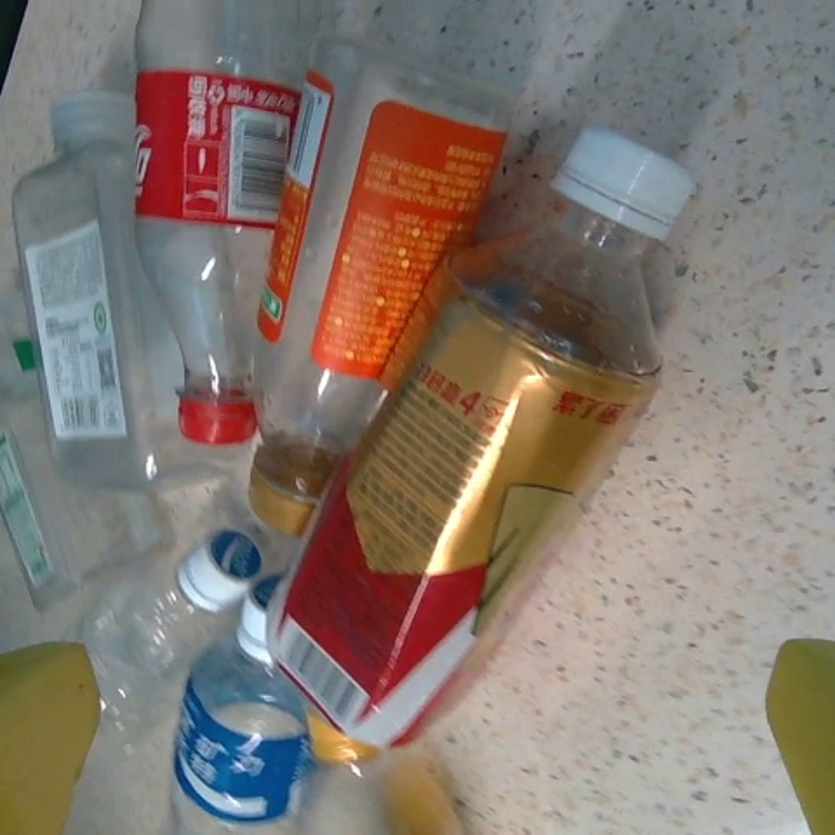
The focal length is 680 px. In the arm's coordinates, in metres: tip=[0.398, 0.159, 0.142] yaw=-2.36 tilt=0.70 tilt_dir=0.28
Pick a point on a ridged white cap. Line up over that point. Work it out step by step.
Ridged white cap: pixel (91, 113)
Where the gripper would land: (693, 490)
Offset right in the image: about -0.223 m
Offset up in the image: about 0.134 m
Image right, in the arm's axes = (cos(yaw), sin(yaw)) = (cos(-2.36), sin(-2.36)) = (-0.710, -0.704)
Image up, in the arm's axes = (-sin(yaw), cos(yaw)) = (0.704, -0.710)
Move = offset right * image right + offset up * image up = -0.223 * (-0.710, -0.704) + 0.134 * (0.704, -0.710) = (0.253, 0.062) m
New position = tip + move = (0.398, 0.159) + (0.253, 0.062) = (0.651, 0.221) m
Distance to move = sqrt(0.253^2 + 0.062^2) = 0.260 m
Lined up to begin with (within 0.02 m)? 0.260 >= 0.02, so no
